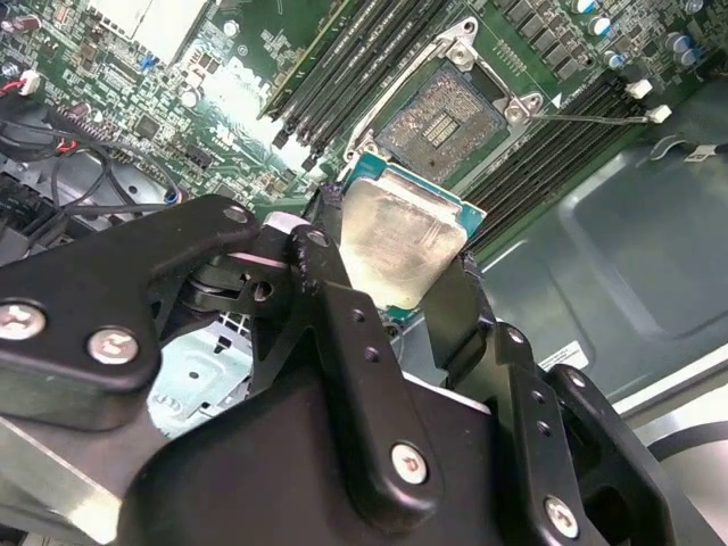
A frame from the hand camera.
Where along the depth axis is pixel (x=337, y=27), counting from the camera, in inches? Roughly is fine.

It's 9 inches away.

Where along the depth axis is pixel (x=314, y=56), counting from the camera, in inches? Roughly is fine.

It's 9 inches away.

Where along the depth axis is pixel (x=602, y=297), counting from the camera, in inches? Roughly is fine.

It's 9 inches away.

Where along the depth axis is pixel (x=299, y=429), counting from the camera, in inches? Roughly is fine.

It's 3 inches away.

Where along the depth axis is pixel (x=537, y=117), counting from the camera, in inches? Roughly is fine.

It's 10 inches away.

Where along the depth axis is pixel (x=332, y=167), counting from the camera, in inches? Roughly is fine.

It's 11 inches away.

